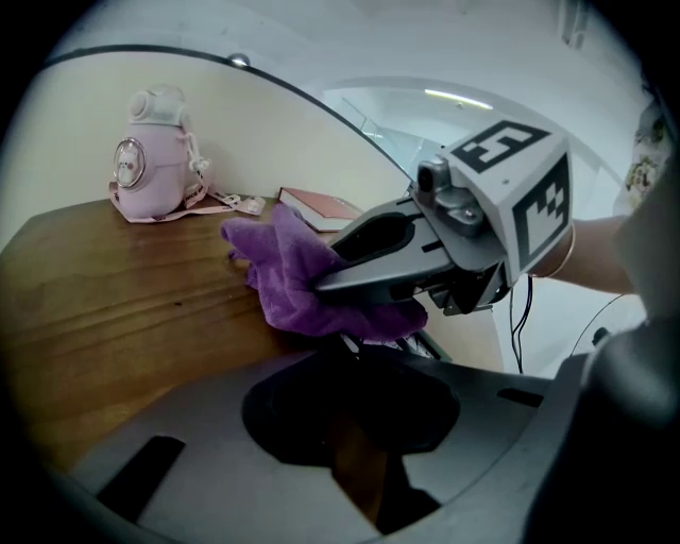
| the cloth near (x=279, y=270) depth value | 11.6 centimeters |
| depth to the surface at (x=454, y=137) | 227.5 centimeters |
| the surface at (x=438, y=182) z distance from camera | 9.2 centimeters |
